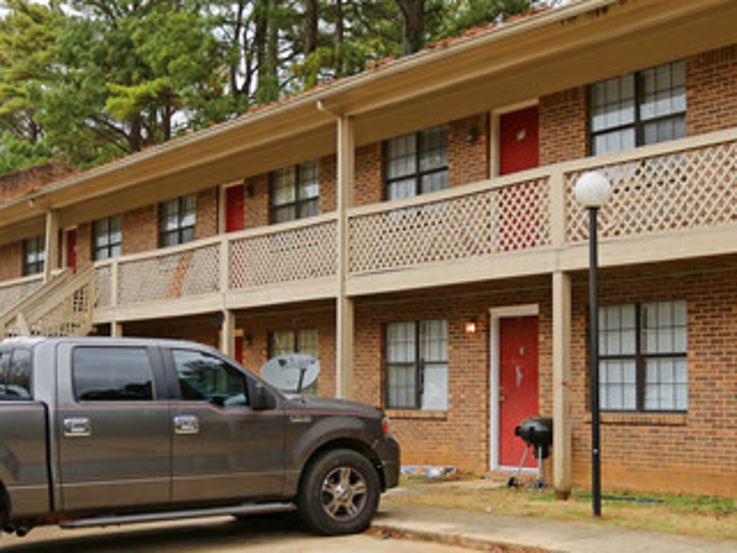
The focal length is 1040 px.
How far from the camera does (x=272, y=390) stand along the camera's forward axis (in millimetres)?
10200

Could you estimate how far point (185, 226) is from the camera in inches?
903

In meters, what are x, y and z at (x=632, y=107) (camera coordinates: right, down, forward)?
(3.48, -2.25, 13.56)

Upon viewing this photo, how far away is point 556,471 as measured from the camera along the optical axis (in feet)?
40.5

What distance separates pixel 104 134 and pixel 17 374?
107 feet

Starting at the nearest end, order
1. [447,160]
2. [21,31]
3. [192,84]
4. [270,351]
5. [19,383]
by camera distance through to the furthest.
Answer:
[19,383] → [447,160] → [270,351] → [192,84] → [21,31]

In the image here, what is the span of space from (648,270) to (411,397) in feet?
17.8

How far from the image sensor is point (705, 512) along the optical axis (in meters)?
10.9

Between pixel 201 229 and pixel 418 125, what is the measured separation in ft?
23.5

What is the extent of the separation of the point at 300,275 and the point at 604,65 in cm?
596

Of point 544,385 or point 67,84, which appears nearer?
point 544,385

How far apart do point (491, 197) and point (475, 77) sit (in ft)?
5.49

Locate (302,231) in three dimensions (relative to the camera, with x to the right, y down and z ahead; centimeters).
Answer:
(-101, -71, 1678)

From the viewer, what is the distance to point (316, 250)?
16478mm

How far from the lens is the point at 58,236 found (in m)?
27.6

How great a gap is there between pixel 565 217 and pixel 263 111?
6.41m

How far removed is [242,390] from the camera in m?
10.1

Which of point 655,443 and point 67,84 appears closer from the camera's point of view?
point 655,443

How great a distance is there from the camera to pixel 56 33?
4199 cm

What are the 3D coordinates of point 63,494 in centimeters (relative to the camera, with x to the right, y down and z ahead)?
(-250, 181, 895)

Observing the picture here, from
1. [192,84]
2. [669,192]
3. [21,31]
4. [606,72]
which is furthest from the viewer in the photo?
[21,31]

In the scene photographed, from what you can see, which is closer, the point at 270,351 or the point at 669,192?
the point at 669,192

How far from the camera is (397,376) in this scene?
690 inches
